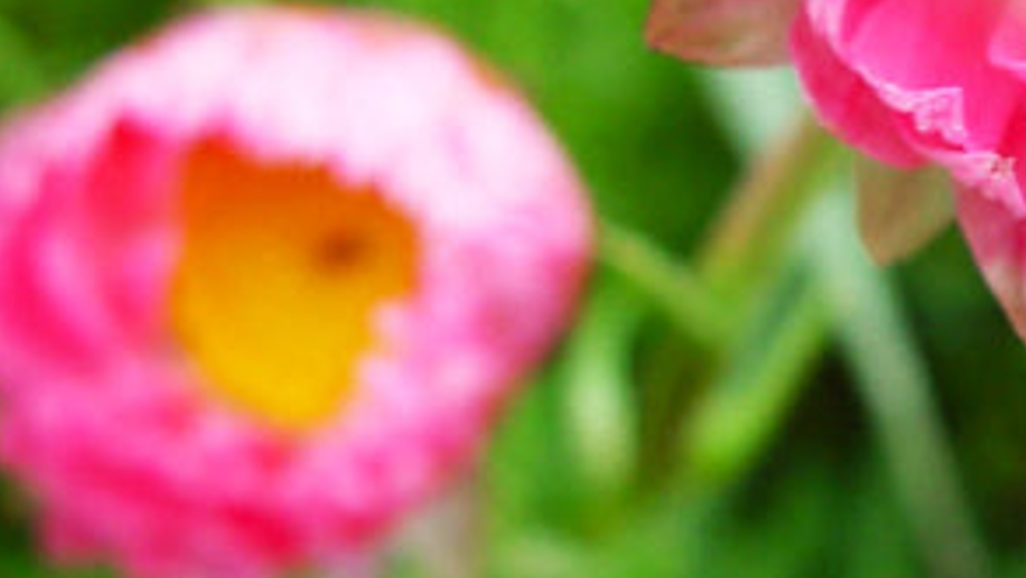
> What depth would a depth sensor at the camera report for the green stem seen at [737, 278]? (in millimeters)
122 mm
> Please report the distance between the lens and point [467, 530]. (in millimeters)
136 mm
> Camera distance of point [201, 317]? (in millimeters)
142 mm
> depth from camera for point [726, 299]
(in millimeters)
122 mm
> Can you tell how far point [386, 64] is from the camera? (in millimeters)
129 mm
